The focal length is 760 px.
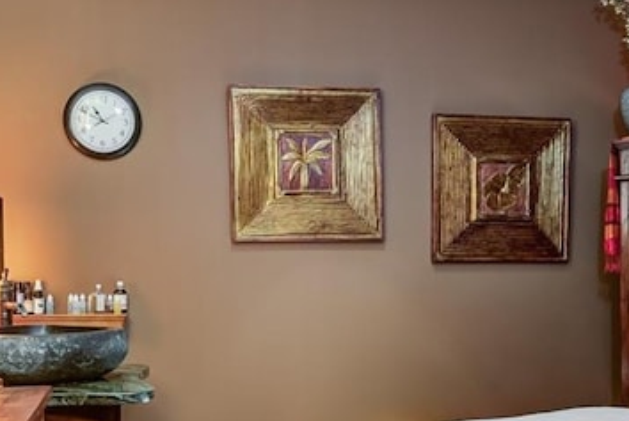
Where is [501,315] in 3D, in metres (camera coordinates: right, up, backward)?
(0.82, -0.46, -3.29)

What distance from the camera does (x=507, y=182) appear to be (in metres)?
3.30

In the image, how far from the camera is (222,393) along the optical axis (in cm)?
302

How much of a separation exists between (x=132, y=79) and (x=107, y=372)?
51.3 inches

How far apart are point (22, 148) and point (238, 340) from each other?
43.9 inches

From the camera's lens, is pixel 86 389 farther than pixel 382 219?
No

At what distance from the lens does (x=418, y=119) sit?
3263mm

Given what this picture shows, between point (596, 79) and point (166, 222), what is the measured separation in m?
2.00

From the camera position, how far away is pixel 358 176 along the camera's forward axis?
3174mm

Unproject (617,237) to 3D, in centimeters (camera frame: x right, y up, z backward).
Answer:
(124, -11, -309)

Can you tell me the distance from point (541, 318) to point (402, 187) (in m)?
0.86

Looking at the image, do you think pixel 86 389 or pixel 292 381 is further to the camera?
pixel 292 381

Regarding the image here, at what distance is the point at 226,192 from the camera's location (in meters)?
3.08

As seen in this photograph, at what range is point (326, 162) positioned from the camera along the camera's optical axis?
3158 mm

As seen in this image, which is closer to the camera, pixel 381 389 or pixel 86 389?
pixel 86 389

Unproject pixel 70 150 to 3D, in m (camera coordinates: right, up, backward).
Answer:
(-0.94, 0.23, -2.97)

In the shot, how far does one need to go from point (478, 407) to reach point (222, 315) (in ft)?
3.88

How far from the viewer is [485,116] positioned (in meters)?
3.30

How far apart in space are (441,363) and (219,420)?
0.97 metres

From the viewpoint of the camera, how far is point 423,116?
3267 mm

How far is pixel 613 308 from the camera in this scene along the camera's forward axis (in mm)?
3389
